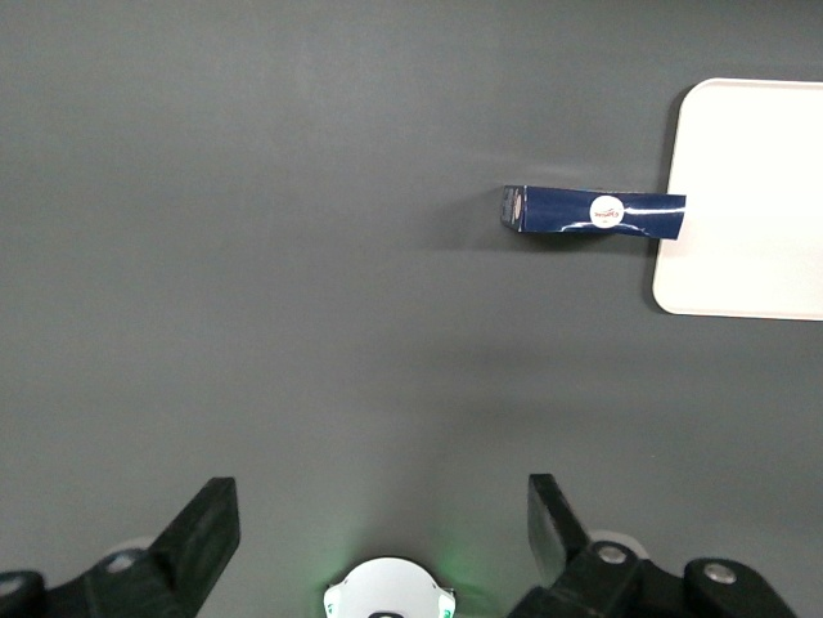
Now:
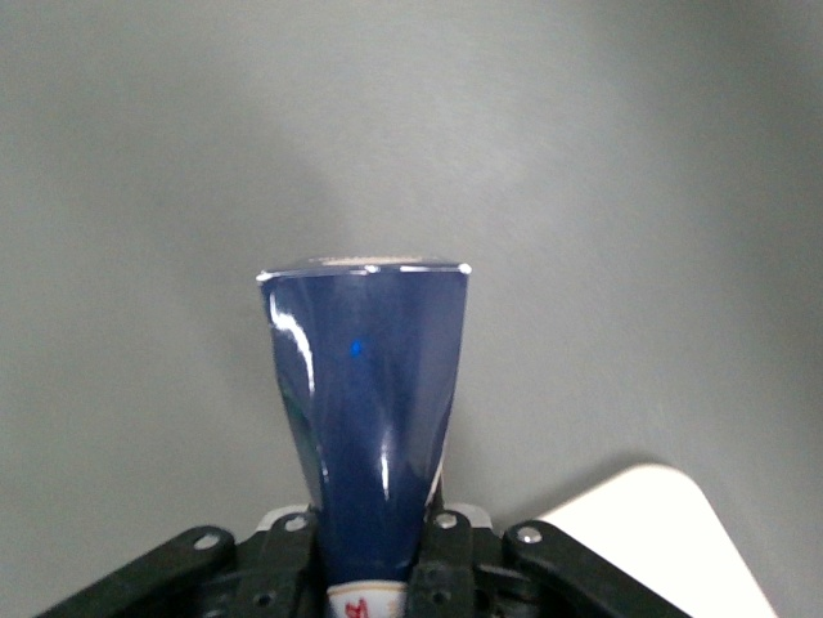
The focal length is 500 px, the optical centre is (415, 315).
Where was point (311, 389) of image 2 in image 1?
moved
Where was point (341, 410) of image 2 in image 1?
moved
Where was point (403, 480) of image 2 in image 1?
moved
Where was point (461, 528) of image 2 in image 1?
on the gripper
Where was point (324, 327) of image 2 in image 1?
moved
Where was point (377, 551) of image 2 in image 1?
moved
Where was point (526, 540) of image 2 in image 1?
on the gripper
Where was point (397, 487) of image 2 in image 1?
moved
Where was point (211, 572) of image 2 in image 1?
on the gripper
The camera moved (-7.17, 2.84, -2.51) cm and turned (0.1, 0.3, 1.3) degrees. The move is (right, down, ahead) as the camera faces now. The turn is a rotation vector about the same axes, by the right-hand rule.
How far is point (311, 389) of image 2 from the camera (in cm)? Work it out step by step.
Match in image 1: it moved, so can't triangulate
Depth: about 11.7 cm
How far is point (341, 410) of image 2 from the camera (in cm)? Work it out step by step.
Match in image 1: it moved, so can't triangulate
Depth: about 11.5 cm
